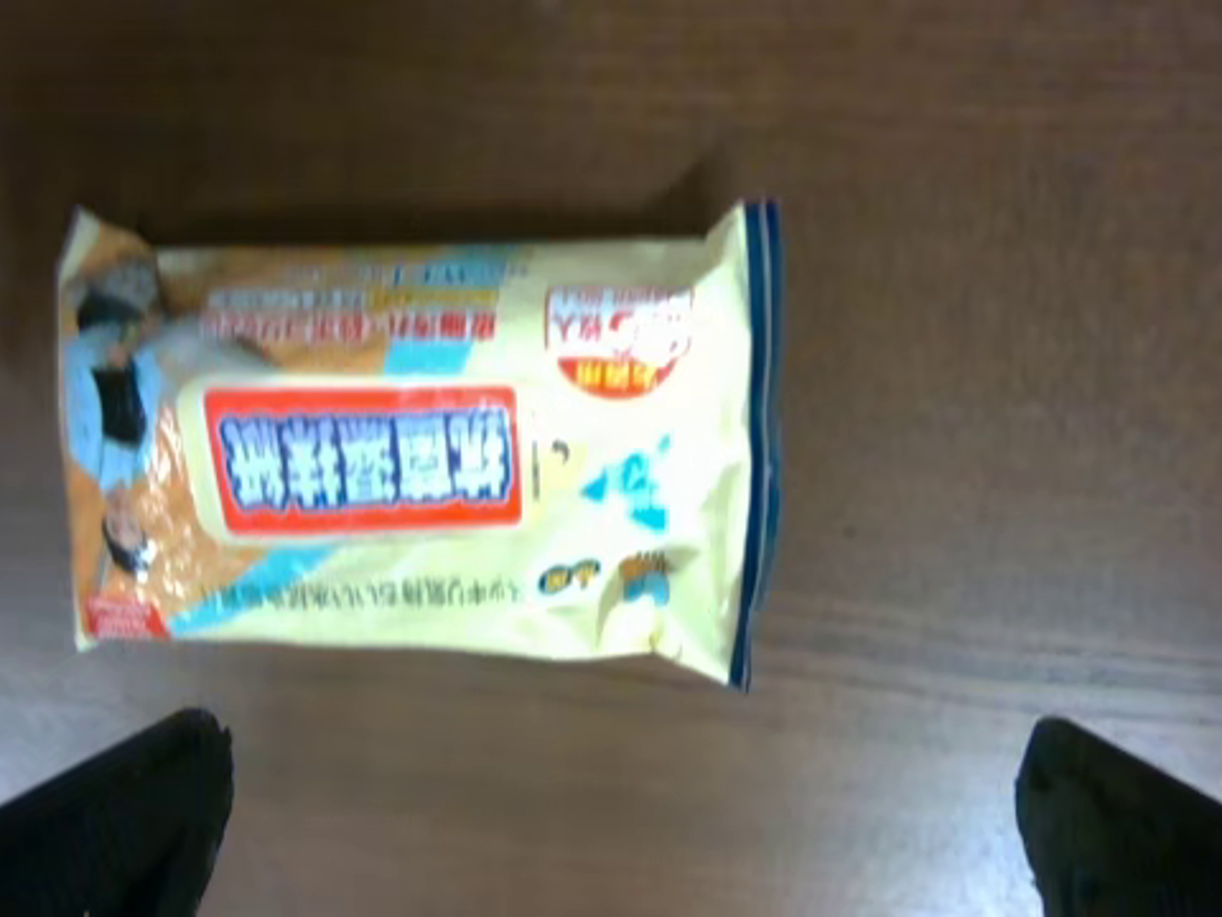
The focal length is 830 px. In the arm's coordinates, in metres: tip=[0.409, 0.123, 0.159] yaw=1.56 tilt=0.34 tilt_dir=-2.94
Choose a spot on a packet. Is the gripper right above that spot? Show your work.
Packet: at (421, 447)
Going straight down, the gripper lands at: (662, 530)
Error right in the image ≈ -0.064 m
Error up in the image ≈ 0.025 m
Image right, in the arm's axes = (cos(yaw), sin(yaw)) = (cos(1.56), sin(1.56)) = (0.011, 1.000)
Image up, in the arm's axes = (-sin(yaw), cos(yaw)) = (-1.000, 0.011)
Move = error right × image right + error up × image up = -0.064 × (0.011, 1.000) + 0.025 × (-1.000, 0.011) = (-0.026, -0.064) m
Target = tip + move = (0.409, 0.123) + (-0.026, -0.064) = (0.383, 0.059) m
Distance to move = √((-0.026)² + (-0.064)²) = 0.069 m
Lined up (within 0.02 m)? 0.069 ≥ 0.02, so no
